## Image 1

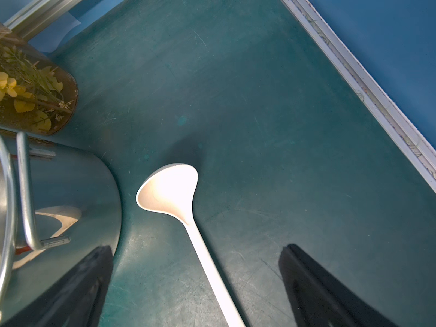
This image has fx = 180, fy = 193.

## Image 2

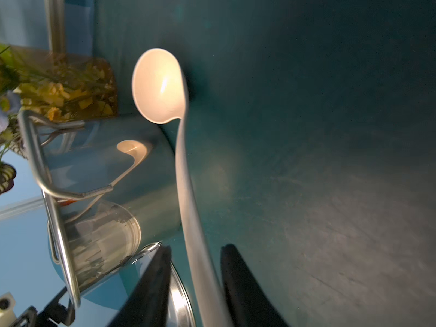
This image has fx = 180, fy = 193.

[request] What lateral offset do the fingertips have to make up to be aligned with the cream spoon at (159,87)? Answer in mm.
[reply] Left: 45 millimetres
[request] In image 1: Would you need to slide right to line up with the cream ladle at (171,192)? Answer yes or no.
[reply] No
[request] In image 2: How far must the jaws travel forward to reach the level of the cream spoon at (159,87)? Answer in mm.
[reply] 199 millimetres
